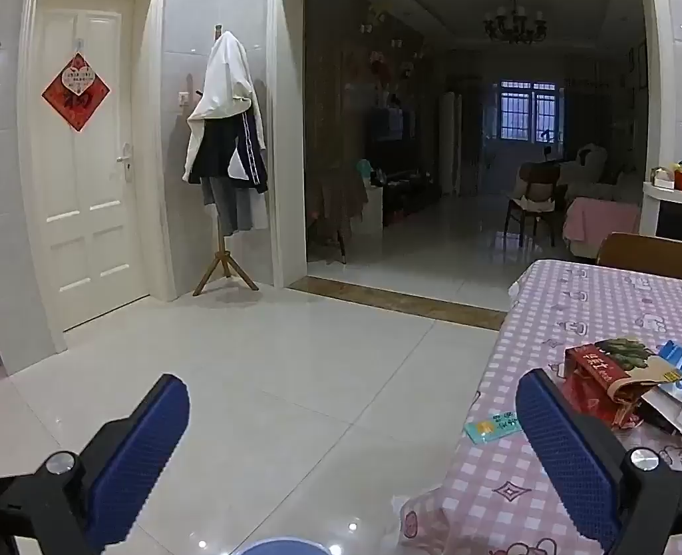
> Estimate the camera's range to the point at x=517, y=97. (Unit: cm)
The z-distance from the camera to the point at x=517, y=97 is 512.0 centimetres.
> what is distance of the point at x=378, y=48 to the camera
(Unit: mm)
The point at x=378, y=48 appears at a camera distance of 4040 millimetres.
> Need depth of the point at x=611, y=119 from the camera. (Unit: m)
The point at x=611, y=119 is at a depth of 4.500 metres.
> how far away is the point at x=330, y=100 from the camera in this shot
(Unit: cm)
Relative to the camera, the point at x=330, y=100 sits at a depth of 345.6 centimetres.
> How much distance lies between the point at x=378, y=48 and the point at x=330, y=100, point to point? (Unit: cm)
The vector from the point at x=378, y=48 to the point at x=330, y=100 has a length of 121.5 centimetres.
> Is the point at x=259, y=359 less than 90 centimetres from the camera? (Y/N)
N
